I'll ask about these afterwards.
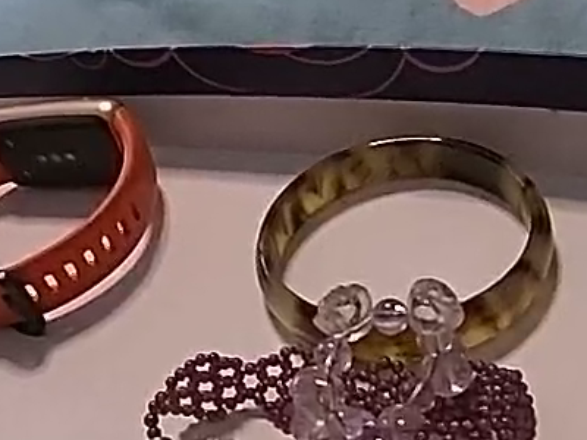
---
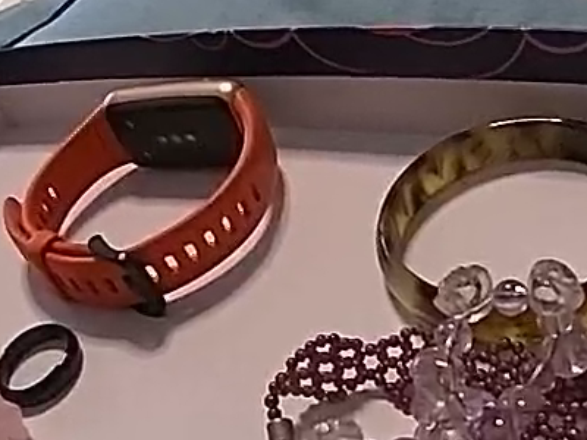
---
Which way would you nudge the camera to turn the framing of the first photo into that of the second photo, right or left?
Left.

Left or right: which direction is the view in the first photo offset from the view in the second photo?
Right.

